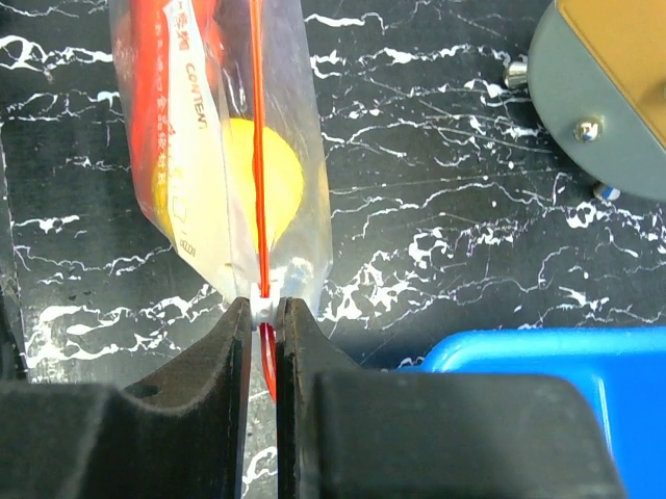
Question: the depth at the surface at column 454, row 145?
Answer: It's 44.4 cm away.

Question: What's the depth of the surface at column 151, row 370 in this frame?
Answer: The surface at column 151, row 370 sits about 31.2 cm away.

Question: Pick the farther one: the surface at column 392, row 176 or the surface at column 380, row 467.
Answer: That's the surface at column 392, row 176.

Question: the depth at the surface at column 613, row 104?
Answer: Estimated at 40.3 cm.

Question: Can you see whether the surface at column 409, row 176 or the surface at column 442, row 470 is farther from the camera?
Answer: Probably the surface at column 409, row 176.

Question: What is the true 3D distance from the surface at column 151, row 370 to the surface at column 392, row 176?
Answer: Somewhere around 25.9 cm.

